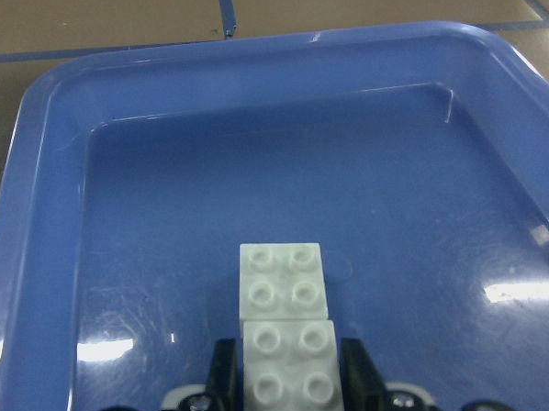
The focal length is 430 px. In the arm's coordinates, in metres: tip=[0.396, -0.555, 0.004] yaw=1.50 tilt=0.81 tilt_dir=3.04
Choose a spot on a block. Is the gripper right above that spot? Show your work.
Block: at (290, 366)
Going straight down, the gripper lands at: (288, 364)
Error right in the picture ≈ -0.001 m
Error up in the picture ≈ -0.007 m
Picture right, in the arm's axes = (cos(yaw), sin(yaw)) = (cos(1.50), sin(1.50)) = (0.071, 0.997)
Picture up, in the arm's axes = (-sin(yaw), cos(yaw)) = (-0.997, 0.071)
Move = error right × picture right + error up × picture up = -0.001 × (0.071, 0.997) + (-0.007) × (-0.997, 0.071) = (0.007, -0.001) m
Target = tip + move = (0.396, -0.555) + (0.007, -0.001) = (0.403, -0.556) m
Distance to move = √(0.007² + (-0.001)²) = 0.007 m
Lined up (within 0.02 m)? 0.007 < 0.02, so yes
